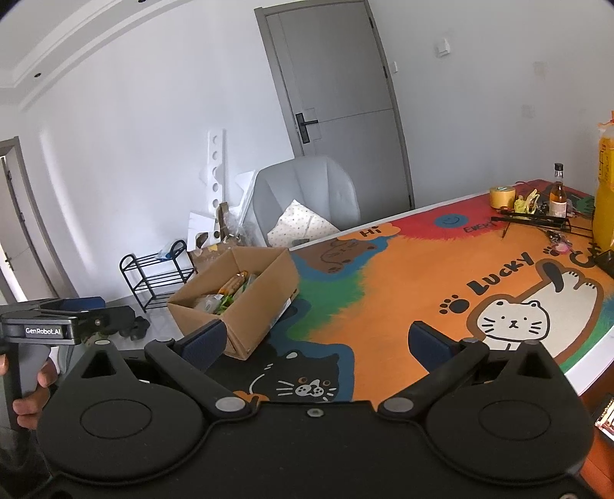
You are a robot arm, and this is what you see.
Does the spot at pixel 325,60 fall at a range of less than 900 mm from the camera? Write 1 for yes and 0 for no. 0
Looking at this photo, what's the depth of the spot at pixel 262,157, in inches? 80.7 in
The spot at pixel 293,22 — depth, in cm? 165.1 cm
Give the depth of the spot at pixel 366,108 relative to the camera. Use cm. 200.2 cm
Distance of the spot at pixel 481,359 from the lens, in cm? 7.4 cm
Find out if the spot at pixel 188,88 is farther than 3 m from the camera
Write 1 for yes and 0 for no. 0
